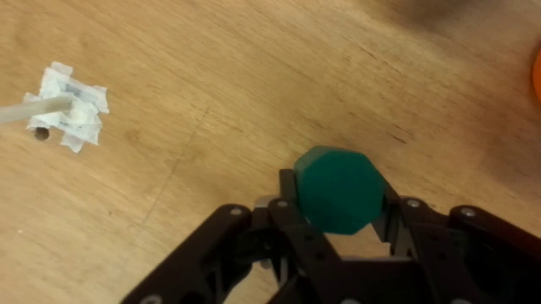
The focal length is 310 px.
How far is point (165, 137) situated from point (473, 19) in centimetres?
19.2

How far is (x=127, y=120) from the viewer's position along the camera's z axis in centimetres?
18.7

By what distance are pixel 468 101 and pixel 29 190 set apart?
0.272 m

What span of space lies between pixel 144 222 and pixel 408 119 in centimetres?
17.3

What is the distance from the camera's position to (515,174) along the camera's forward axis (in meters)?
0.188

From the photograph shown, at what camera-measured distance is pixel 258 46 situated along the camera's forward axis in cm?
18.1

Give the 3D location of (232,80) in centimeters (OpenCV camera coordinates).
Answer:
(-2.3, -4.3, 18.3)

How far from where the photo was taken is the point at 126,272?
0.649ft

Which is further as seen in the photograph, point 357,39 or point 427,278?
point 357,39

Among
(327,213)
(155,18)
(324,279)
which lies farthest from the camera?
(155,18)

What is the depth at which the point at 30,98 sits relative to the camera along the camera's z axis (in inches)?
7.31

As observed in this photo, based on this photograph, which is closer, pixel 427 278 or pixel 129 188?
pixel 427 278

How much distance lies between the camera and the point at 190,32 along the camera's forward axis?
181 mm

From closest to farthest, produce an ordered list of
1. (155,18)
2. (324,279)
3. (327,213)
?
(324,279) < (327,213) < (155,18)

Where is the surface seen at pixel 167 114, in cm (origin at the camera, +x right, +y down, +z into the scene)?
(-6.3, -2.4, 18.6)

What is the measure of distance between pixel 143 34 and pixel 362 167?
0.474 ft

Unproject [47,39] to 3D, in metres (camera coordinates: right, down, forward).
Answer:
(-0.131, -0.067, 0.182)

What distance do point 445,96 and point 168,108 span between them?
165 mm

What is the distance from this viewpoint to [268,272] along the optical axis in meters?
0.197

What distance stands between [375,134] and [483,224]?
85mm

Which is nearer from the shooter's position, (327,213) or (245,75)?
(327,213)

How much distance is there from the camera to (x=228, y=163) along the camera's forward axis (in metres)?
0.189

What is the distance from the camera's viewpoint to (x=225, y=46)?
0.181 meters
